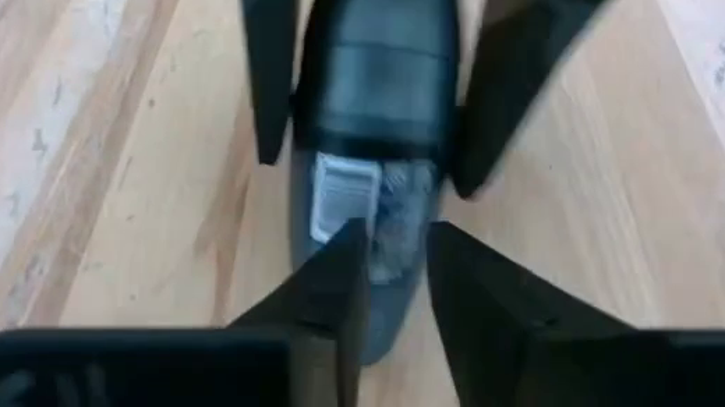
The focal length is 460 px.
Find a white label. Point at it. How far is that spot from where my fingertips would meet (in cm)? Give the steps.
Where the fingertips would meet: at (397, 238), depth ≈ 10.9 cm
White label: at (346, 177), depth ≈ 10.8 cm
Forward = object depth - fingertip depth = 10.8 - 10.9 = -0.1 cm
Right of the fingertips ≈ -1.2 cm
Down from the fingertips ≈ -1.5 cm
Total distance = √(forward² + right² + down²) = √((-0.1)² + (-1.2)² + (-1.5)²) = 1.9 cm
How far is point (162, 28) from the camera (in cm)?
19.4
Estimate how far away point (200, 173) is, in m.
0.16
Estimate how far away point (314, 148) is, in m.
0.11
